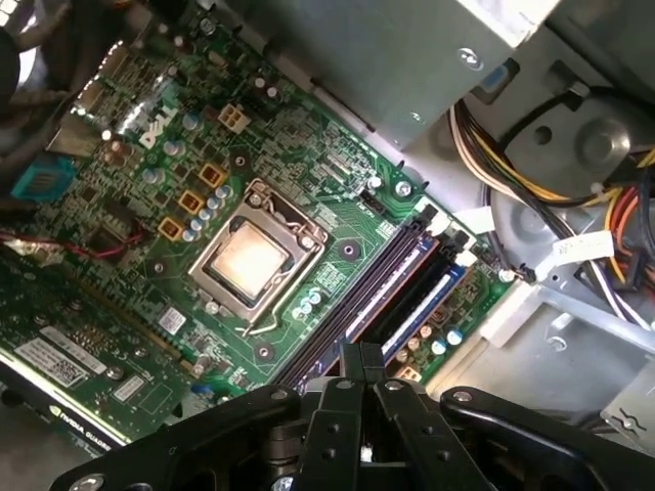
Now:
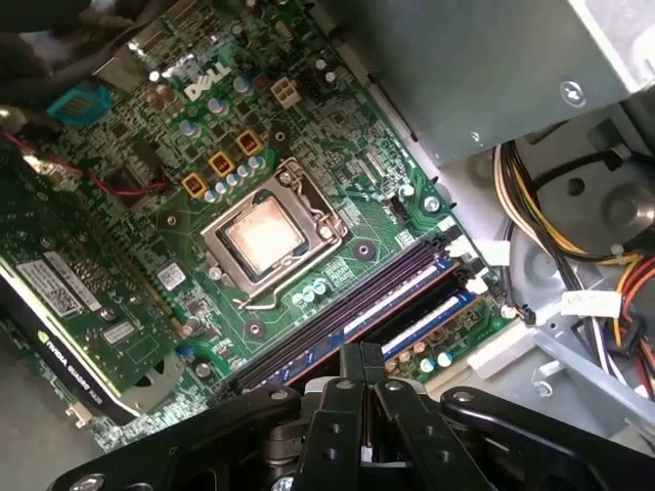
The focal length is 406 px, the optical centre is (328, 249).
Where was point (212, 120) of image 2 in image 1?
[172, 162]
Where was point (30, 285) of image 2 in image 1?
[31, 365]
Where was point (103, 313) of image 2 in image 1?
[110, 373]
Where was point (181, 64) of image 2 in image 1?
[131, 117]
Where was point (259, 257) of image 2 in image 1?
[249, 282]
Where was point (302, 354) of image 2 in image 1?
[313, 366]
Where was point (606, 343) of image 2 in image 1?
[611, 282]
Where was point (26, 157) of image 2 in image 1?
[7, 242]
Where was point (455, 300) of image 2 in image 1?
[448, 277]
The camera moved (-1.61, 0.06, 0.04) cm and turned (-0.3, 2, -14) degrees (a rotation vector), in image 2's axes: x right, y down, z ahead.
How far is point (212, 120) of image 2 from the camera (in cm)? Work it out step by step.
Same point in image 1: (172, 162)
Lens distortion: small
With the camera's turn undone = (172, 162) rotated by (0.3, -2, 14) degrees = (182, 121)
Disparity in x = 182 - 212 = -30 px
Pixels from centre = 182 - 328 = -146 px
Depth = (focal length * move right - pixels from centre * move ahead) / disparity = (406 * (-1.61) - (-146) * 0.04) / (-30) = (-653.66 - (-5.84)) / (-30) = -647.82 / (-30) = 21.6 cm
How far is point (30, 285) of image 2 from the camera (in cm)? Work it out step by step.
Same point in image 1: (31, 365)
Lens distortion: small
With the camera's turn undone = (31, 365) rotated by (0.3, -2, 14) degrees = (-11, 287)
Disparity in x = -11 - 30 = -41 px
Pixels from centre = -11 - 328 = -339 px
Depth = (focal length * move right - pixels from centre * move ahead) / disparity = (406 * (-1.61) - (-339) * 0.04) / (-41) = (-653.66 - (-13.56)) / (-41) = -640.1 / (-41) = 15.6 cm
